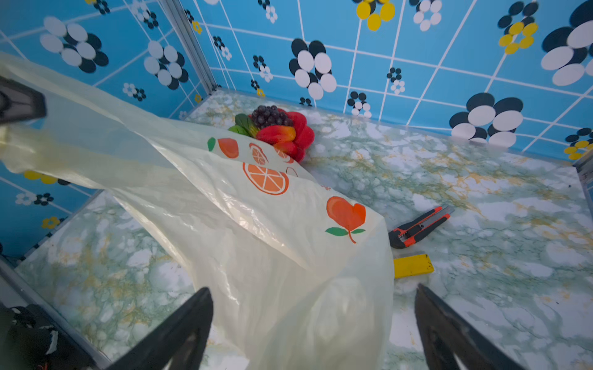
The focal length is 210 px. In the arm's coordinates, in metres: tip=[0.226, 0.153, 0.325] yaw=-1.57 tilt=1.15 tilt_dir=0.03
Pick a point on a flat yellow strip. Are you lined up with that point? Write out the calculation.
Flat yellow strip: at (412, 266)
Spot straight below the gripper: (324, 341)
Gap right in the picture ≈ 0.166 m
Gap up in the picture ≈ 0.101 m
Picture right, in the arm's axes = (cos(yaw), sin(yaw)) = (cos(-1.57), sin(-1.57)) = (0.001, -1.000)
Picture up, in the arm's axes = (-sin(yaw), cos(yaw)) = (1.000, 0.001)
Move = gap right * picture right + gap up * picture up = 0.166 * (0.001, -1.000) + 0.101 * (1.000, 0.001) = (0.101, -0.166) m
New position = tip + move = (0.226, 0.153) + (0.101, -0.166) = (0.327, -0.013) m
Length of the move = sqrt(0.101^2 + (-0.166)^2) = 0.194 m
Lined up (within 0.02 m)? 0.194 >= 0.02, so no
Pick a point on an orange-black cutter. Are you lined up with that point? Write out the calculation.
Orange-black cutter: at (420, 226)
Spot straight below the gripper: (324, 341)
Gap right in the picture ≈ 0.202 m
Gap up in the picture ≈ 0.172 m
Picture right, in the arm's axes = (cos(yaw), sin(yaw)) = (cos(-1.57), sin(-1.57)) = (0.001, -1.000)
Picture up, in the arm's axes = (-sin(yaw), cos(yaw)) = (1.000, 0.001)
Move = gap right * picture right + gap up * picture up = 0.202 * (0.001, -1.000) + 0.172 * (1.000, 0.001) = (0.172, -0.202) m
New position = tip + move = (0.226, 0.153) + (0.172, -0.202) = (0.398, -0.049) m
Length of the move = sqrt(0.172^2 + (-0.202)^2) = 0.265 m
Lined up (within 0.02 m)? 0.265 >= 0.02, so no
